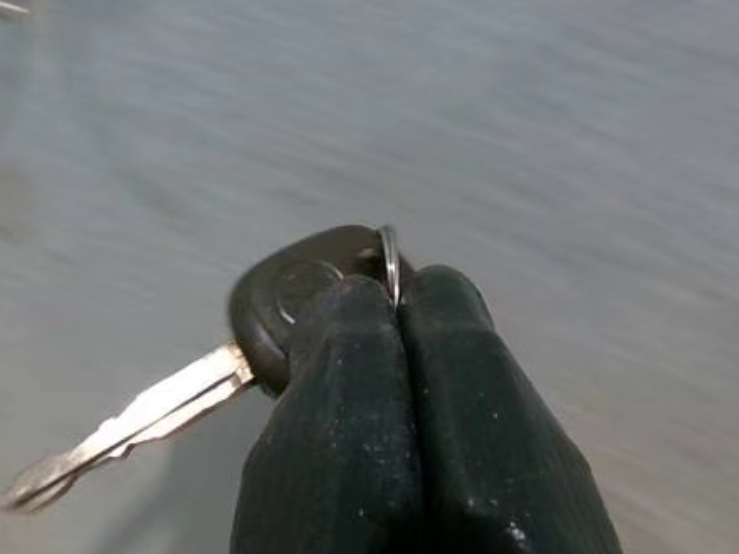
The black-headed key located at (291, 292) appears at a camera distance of 0.104 meters.
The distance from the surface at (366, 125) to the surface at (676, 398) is 0.066 meters.
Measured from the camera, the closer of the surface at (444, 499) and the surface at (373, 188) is the surface at (444, 499).
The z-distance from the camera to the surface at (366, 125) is 0.117 meters.
